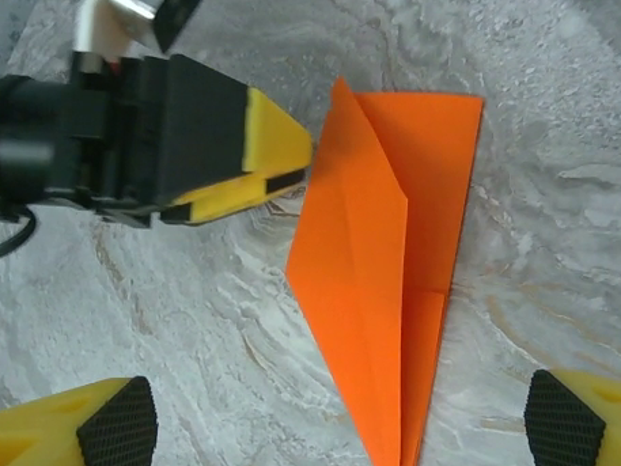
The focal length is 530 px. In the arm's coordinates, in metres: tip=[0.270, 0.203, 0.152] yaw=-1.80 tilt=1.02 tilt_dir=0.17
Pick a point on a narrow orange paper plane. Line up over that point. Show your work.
Narrow orange paper plane: at (374, 252)
Spot straight below the gripper: (537, 429)
Gap right in the image ≈ -0.052 m
Gap up in the image ≈ 0.074 m
Image right, in the arm's axes = (cos(yaw), sin(yaw)) = (cos(-1.80), sin(-1.80)) = (-0.227, -0.974)
Image up, in the arm's axes = (-sin(yaw), cos(yaw)) = (0.974, -0.227)
Move = gap right * image right + gap up * image up = -0.052 * (-0.227, -0.974) + 0.074 * (0.974, -0.227) = (0.084, 0.034) m
New position = tip + move = (0.270, 0.203) + (0.084, 0.034) = (0.354, 0.237) m
Length of the move = sqrt(0.084^2 + 0.034^2) = 0.091 m
Lined up already (within 0.02 m)? 0.091 >= 0.02, so no
